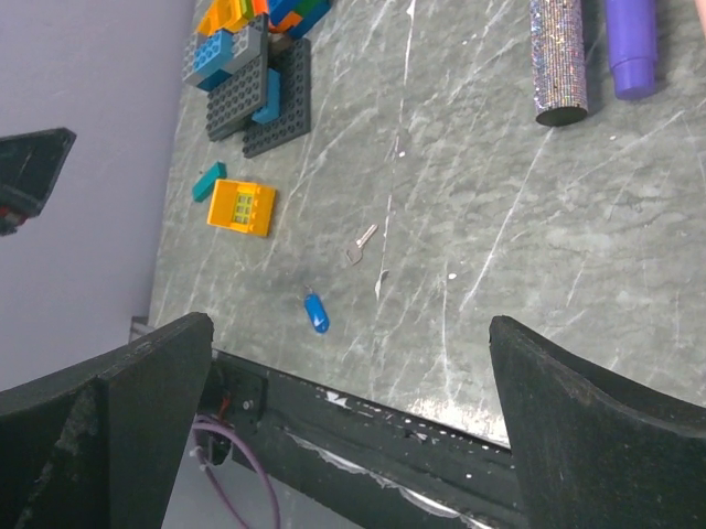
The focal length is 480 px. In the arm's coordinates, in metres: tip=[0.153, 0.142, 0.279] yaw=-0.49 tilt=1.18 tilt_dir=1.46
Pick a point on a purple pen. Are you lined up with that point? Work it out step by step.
Purple pen: at (624, 55)
Where the gripper would land if lowered straight down: (608, 332)
Offset right in the picture ≈ 0.034 m
Offset up in the picture ≈ 0.194 m
Picture right, in the arm's axes = (cos(yaw), sin(yaw)) = (cos(-0.49), sin(-0.49)) = (0.882, -0.471)
Picture up, in the arm's axes = (-sin(yaw), cos(yaw)) = (0.471, 0.882)
Move = offset right * picture right + offset up * picture up = 0.034 * (0.882, -0.471) + 0.194 * (0.471, 0.882) = (0.121, 0.155) m
New position = tip + move = (0.153, 0.142) + (0.121, 0.155) = (0.274, 0.297) m
Length of the move = sqrt(0.121^2 + 0.155^2) = 0.197 m
Lined up (within 0.02 m)? 0.197 >= 0.02, so no
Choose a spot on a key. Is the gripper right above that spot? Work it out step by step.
Key: at (355, 250)
Where the gripper would land if lowered straight down: (608, 332)
Offset right in the picture ≈ -0.250 m
Offset up in the picture ≈ 0.092 m
Picture right, in the arm's axes = (cos(yaw), sin(yaw)) = (cos(-0.49), sin(-0.49)) = (0.882, -0.471)
Picture up, in the arm's axes = (-sin(yaw), cos(yaw)) = (0.471, 0.882)
Move = offset right * picture right + offset up * picture up = -0.250 * (0.882, -0.471) + 0.092 * (0.471, 0.882) = (-0.177, 0.199) m
New position = tip + move = (0.153, 0.142) + (-0.177, 0.199) = (-0.024, 0.341) m
Length of the move = sqrt((-0.177)^2 + 0.199^2) = 0.266 m
Lined up (within 0.02 m)? 0.266 >= 0.02, so no
